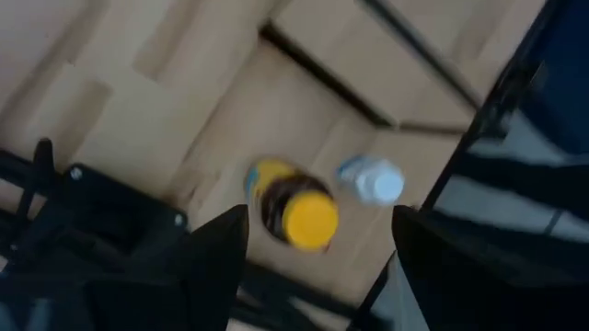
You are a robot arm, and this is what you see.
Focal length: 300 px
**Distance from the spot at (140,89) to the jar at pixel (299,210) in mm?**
213 mm

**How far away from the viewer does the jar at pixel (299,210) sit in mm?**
249 mm

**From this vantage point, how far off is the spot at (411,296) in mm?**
421 mm

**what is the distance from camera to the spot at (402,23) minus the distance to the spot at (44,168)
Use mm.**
65 mm

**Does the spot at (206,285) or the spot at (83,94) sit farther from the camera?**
the spot at (83,94)

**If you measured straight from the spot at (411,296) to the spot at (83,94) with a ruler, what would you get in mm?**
473 mm

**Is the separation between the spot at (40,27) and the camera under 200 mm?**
no

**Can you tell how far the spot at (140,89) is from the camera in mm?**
311 mm

